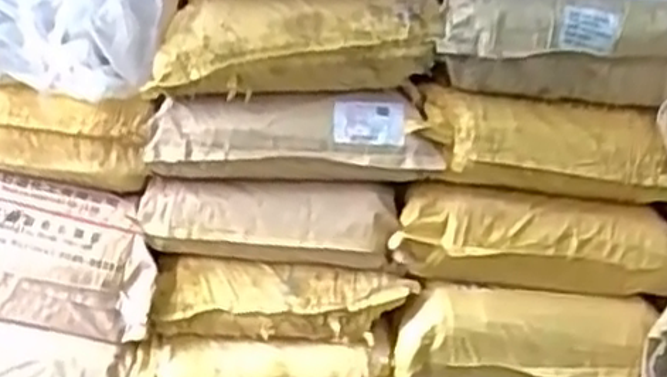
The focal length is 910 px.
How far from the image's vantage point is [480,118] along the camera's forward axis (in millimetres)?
1265

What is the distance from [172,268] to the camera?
4.600 feet

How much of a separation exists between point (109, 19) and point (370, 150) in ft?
1.34

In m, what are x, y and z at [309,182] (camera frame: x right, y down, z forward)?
(-0.036, -0.009, 1.352)

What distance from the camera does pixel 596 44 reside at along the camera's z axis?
129.9cm

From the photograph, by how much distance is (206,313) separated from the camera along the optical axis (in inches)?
54.58

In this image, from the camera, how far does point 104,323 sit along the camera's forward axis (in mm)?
1382

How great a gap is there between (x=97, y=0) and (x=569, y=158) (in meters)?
0.70

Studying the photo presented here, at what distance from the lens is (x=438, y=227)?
1.34 m

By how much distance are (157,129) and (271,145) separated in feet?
0.54

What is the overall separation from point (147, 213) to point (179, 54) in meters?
0.25

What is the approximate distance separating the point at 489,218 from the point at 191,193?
440 mm

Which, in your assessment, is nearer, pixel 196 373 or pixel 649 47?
pixel 649 47

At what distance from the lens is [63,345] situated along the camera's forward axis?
139.7cm

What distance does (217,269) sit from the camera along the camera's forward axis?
4.592ft

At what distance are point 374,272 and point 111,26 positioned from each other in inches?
20.91

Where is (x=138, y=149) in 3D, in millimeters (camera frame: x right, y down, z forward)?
(-286, -57, 1314)

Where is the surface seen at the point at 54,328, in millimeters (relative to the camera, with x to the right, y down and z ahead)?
(-434, 217, 1389)

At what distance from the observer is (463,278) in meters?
1.39
